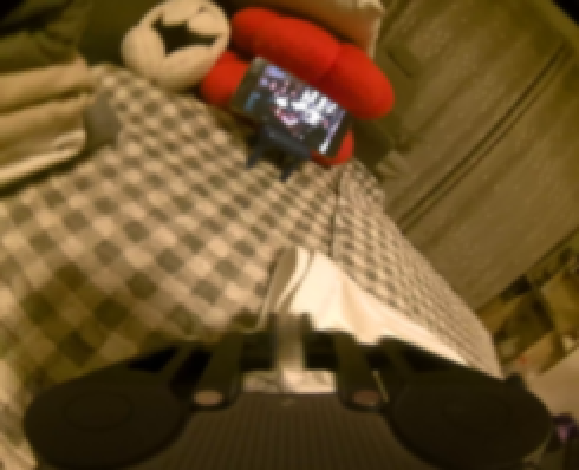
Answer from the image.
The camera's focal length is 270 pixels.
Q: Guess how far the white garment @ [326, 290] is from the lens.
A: About 19.7 centimetres from the camera.
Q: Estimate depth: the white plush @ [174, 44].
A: The camera is 30.3 centimetres from the white plush @ [174, 44].
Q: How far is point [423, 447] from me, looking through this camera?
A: I'd estimate 3.9 centimetres.
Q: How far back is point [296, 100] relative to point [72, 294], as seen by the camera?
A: By about 18.8 centimetres.
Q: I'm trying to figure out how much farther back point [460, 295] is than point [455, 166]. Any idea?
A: Estimated 40.8 centimetres.
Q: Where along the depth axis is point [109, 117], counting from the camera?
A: It's 18.7 centimetres away.
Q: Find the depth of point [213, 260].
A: 20.3 centimetres from the camera.
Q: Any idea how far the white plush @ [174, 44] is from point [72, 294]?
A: It comes to 40.7 centimetres.
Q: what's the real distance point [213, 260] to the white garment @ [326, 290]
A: Close to 8.7 centimetres.
